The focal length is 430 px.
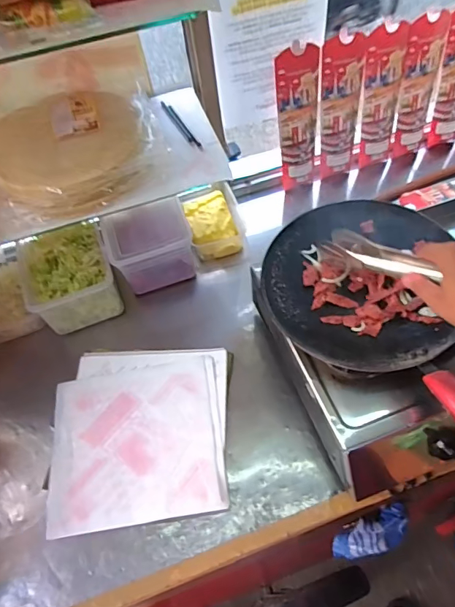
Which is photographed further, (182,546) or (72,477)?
(72,477)

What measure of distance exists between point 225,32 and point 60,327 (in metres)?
0.563

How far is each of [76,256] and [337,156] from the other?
0.565 m

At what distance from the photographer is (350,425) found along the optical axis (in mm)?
535

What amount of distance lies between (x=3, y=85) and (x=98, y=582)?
2.390ft

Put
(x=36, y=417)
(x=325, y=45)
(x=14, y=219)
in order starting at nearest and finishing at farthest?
(x=14, y=219) → (x=36, y=417) → (x=325, y=45)

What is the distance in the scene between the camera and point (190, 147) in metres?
0.687

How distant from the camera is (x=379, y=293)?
2.002ft

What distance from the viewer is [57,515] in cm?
60.9

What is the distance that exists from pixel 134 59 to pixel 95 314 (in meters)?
0.415

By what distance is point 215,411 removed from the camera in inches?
26.70

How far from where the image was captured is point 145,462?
25.23 inches

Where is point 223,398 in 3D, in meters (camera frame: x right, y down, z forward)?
(-0.006, 0.155, 0.691)

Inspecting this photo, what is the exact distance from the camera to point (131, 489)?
0.619 m

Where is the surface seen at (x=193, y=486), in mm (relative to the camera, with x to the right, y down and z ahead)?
(-50, 267, 611)

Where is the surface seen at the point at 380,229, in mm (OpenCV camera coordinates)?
(233, -110, 662)

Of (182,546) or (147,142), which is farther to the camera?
(147,142)

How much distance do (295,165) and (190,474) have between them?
0.640m

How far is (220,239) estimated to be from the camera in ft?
2.800

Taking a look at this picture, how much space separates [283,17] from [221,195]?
31.5cm

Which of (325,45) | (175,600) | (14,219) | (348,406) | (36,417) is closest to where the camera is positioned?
(348,406)

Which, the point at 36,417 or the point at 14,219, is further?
the point at 36,417

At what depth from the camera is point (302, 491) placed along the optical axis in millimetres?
595
